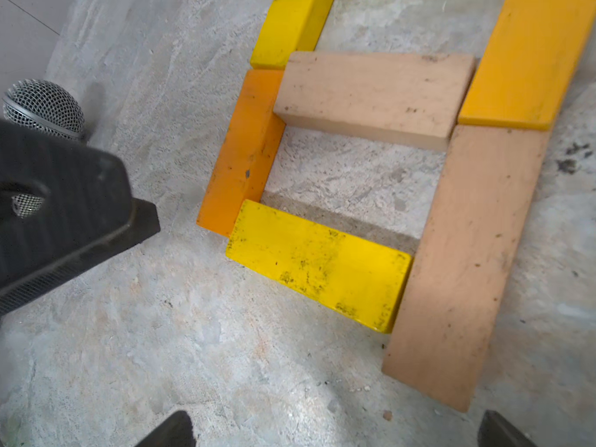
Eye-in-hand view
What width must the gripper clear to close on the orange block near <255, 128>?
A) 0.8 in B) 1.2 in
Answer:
B
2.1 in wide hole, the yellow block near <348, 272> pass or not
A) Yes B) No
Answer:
A
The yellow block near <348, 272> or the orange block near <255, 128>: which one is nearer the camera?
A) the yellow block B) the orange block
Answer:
A
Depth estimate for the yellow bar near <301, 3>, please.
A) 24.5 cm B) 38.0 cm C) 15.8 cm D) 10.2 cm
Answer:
C
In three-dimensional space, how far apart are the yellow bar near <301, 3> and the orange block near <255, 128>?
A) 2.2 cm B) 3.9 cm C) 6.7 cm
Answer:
C
